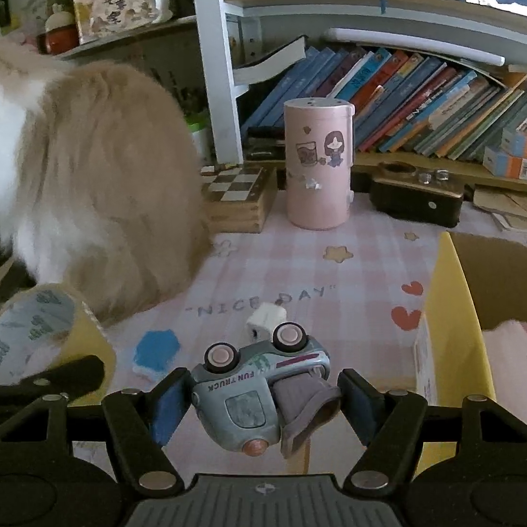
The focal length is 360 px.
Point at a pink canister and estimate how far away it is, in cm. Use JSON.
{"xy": [317, 162], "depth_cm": 40.6}
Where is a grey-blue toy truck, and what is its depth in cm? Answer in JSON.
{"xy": [252, 389], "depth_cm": 11.9}
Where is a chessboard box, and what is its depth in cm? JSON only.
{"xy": [238, 196], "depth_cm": 45.4}
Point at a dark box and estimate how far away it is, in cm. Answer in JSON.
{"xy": [419, 201], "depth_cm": 44.5}
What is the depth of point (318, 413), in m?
0.114
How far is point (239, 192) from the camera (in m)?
0.464
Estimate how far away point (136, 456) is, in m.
0.064
